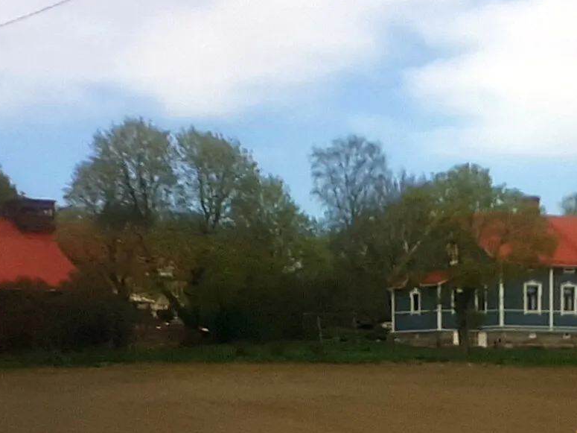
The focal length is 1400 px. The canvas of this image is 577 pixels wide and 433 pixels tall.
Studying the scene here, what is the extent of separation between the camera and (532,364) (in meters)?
61.9

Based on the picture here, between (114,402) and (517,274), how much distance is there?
112 feet

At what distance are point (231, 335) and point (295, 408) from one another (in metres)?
35.7

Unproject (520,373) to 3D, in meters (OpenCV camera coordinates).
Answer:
(9.17, 6.21, 57.27)

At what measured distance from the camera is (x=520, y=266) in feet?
243

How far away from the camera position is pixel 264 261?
7908cm

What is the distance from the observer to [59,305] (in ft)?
230

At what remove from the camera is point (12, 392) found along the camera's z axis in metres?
49.5

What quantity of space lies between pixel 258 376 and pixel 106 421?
54.8 feet

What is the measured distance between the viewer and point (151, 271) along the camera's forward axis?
256 feet

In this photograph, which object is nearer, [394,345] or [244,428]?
[244,428]

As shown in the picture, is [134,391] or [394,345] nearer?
[134,391]

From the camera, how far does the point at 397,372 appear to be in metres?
57.5

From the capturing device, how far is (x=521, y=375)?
5609cm

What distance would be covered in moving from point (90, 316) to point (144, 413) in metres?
30.0

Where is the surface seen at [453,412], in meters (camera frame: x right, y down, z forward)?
(4.71, 5.66, 41.45)

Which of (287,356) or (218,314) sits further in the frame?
(218,314)

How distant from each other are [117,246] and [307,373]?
23100 millimetres

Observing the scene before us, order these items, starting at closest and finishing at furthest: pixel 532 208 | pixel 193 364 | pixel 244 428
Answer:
pixel 244 428 < pixel 193 364 < pixel 532 208

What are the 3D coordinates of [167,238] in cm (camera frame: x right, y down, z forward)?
(-669, 121, 7754)

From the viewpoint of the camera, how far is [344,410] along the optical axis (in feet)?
137

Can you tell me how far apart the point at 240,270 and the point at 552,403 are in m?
34.5

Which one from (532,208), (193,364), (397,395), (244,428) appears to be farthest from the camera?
(532,208)
